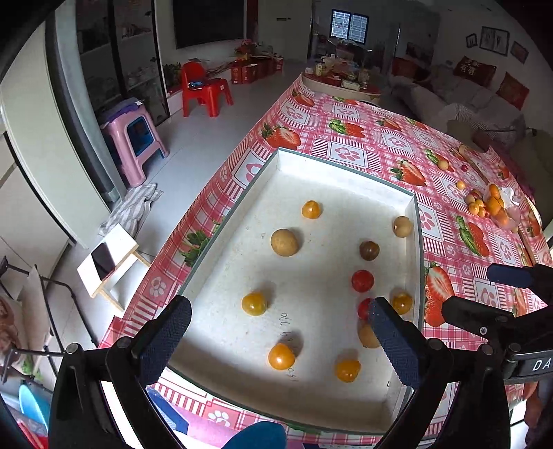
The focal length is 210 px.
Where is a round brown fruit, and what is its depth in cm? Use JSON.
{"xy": [285, 245], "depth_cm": 20.3}
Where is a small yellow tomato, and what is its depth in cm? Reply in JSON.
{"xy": [346, 370], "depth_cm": 14.0}
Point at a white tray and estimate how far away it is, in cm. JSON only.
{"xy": [225, 345], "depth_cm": 16.3}
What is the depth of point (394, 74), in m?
2.407
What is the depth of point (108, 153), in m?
0.794
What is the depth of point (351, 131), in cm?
41.8
